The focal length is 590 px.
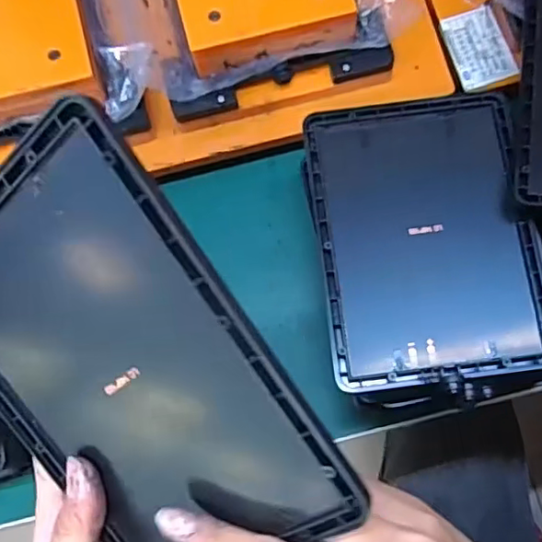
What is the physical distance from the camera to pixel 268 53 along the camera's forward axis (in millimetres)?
387

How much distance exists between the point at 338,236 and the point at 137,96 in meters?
0.155

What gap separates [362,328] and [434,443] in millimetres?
273

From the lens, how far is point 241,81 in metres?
0.387

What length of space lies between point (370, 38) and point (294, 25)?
2.00 inches

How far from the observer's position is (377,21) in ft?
1.281

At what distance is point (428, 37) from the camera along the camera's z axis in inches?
16.16

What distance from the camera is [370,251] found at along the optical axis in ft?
1.064

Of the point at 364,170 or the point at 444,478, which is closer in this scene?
the point at 364,170

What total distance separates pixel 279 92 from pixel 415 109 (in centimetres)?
9.2

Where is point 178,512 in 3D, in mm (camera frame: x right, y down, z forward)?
(-33, 89, 207)

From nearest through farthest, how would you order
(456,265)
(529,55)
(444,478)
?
(456,265) → (529,55) → (444,478)

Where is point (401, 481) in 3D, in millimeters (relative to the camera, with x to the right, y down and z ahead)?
(124, 198, 515)

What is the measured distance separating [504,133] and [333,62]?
0.393ft

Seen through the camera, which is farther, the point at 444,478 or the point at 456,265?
the point at 444,478

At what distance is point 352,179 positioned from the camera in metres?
0.340

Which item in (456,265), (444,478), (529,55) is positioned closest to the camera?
(456,265)

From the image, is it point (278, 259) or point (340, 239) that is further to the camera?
point (278, 259)

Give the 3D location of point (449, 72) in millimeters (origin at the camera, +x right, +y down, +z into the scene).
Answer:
(121, -129, 402)

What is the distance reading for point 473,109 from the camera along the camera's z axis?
34.6 cm

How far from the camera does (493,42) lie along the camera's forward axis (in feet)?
1.332

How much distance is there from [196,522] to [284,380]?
67 millimetres

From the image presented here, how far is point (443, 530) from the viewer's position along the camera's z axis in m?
0.210
